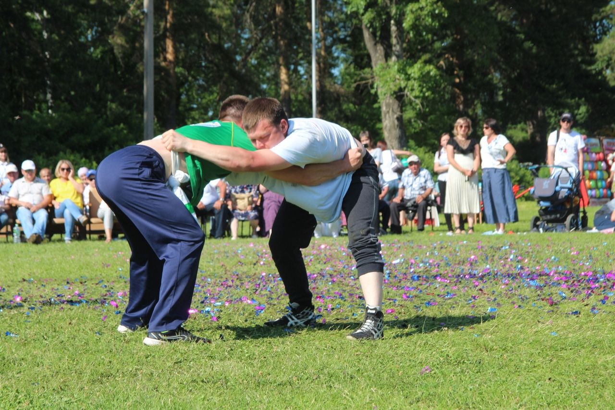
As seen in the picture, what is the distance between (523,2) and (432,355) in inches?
1501

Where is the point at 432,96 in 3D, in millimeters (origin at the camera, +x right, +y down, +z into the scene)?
(5264, -4547, 32188)

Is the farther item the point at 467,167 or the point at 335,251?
the point at 467,167

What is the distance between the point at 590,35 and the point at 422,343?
4200 cm

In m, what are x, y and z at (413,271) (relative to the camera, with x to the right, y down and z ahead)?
(1.25, 0.79, 9.05)

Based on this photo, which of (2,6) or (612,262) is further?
(2,6)

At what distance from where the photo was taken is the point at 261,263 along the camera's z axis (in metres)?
10.5

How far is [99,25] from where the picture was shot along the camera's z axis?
31750 mm

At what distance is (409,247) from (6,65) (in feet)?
74.2

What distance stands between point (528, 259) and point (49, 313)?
600 centimetres

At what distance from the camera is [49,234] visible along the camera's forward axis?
16.2 metres

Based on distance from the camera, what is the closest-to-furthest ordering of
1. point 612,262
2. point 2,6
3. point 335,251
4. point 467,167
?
point 612,262 < point 335,251 < point 467,167 < point 2,6

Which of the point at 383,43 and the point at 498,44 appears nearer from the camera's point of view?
the point at 383,43

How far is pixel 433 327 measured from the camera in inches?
222

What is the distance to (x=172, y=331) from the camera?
510cm

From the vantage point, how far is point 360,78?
137ft

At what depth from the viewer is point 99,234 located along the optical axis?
1652 cm

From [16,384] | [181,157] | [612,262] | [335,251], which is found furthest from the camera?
[335,251]

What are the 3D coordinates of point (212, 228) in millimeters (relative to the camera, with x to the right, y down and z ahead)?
(-2026, 503, 16344)

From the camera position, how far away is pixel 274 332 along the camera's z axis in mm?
5641

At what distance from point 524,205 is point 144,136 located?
1504 cm

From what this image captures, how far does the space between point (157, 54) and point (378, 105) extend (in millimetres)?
13517

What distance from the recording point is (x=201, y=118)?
55.0 meters
